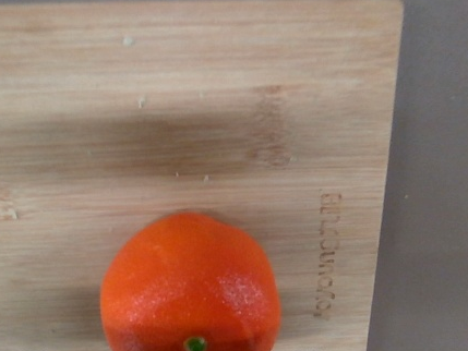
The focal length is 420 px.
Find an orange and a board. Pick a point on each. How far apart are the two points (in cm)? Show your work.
Orange: pixel (190, 306), depth: about 15.1 cm
Board: pixel (30, 132), depth: about 18.3 cm
Offset across the image: about 9.7 cm
Depth offset = 18.3 - 15.1 = 3.2 cm
Total distance = sqrt(offset across the image^2 + depth offset^2) = sqrt(9.7^2 + 3.2^2) = 10.2 cm
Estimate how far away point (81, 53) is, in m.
0.174
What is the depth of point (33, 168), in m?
0.188
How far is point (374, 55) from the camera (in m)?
0.179
